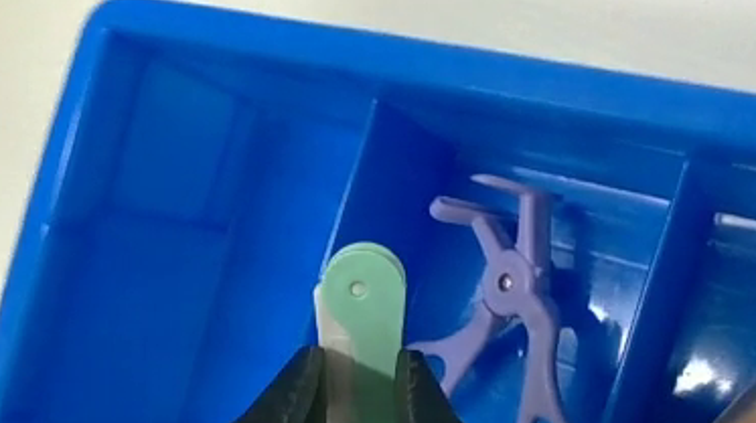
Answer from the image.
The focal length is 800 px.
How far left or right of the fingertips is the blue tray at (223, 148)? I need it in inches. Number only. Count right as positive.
-2
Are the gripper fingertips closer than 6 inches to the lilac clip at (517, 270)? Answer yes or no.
yes
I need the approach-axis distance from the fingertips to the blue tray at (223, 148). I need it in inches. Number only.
5
